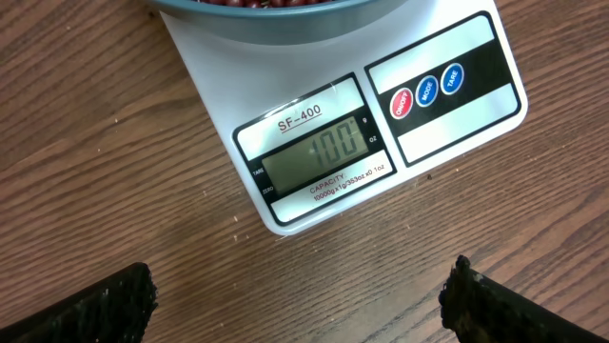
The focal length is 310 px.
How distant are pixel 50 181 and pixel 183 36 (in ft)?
0.373

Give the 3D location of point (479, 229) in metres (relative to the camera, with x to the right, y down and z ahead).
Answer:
(0.100, 0.033, 0.177)

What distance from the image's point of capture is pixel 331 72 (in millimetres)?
154

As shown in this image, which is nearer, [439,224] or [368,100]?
[368,100]

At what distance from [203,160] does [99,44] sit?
3.47 inches

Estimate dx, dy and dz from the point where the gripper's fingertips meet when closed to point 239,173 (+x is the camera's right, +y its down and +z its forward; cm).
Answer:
(-3.3, -3.3, 6.3)

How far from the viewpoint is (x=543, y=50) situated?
175 mm

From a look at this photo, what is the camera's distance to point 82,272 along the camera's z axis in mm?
175

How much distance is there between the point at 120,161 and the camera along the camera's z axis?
0.174 m

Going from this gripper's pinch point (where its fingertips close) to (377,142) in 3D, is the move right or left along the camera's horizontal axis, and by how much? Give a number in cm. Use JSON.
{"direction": "right", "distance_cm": 3.7}

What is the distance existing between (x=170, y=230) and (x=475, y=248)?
0.574 feet

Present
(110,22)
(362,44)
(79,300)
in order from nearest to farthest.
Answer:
(79,300), (362,44), (110,22)

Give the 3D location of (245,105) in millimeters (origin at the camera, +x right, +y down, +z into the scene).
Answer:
(-30, -33, 154)

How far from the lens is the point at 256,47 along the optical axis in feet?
0.498

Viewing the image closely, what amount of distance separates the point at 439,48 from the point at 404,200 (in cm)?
8.2

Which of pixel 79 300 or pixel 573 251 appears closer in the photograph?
pixel 79 300

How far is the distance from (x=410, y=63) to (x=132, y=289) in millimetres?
150

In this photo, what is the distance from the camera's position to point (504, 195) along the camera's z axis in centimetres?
17.7

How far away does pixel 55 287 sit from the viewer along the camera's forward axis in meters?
0.176

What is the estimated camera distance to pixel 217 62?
0.152m

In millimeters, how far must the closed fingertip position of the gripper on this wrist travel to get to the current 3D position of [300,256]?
83

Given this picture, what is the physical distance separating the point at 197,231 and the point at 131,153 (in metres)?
0.057

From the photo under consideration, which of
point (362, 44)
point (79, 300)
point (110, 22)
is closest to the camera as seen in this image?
point (79, 300)

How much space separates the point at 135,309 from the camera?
0.087 metres

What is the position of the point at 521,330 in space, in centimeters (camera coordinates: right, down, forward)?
(4.7, 3.4, 6.7)

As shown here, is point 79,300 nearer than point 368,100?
Yes

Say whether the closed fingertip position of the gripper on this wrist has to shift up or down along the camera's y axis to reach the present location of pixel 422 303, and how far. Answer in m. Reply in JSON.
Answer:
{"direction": "down", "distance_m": 0.042}
